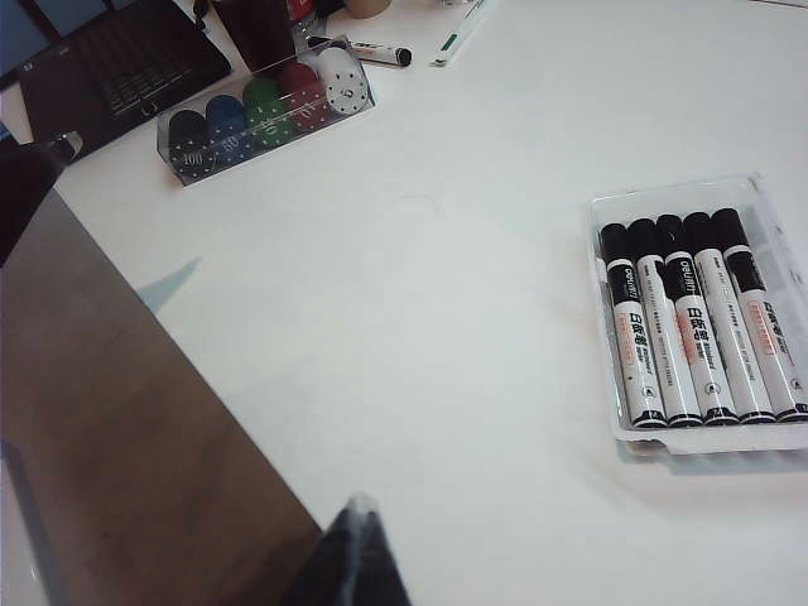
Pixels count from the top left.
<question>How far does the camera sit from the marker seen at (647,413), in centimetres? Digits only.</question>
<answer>27.8</answer>
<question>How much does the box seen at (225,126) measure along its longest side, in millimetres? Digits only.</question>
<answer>205</answer>
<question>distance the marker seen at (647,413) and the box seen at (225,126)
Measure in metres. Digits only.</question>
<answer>0.438</answer>
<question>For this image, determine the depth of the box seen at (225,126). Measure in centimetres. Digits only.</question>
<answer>53.2</answer>
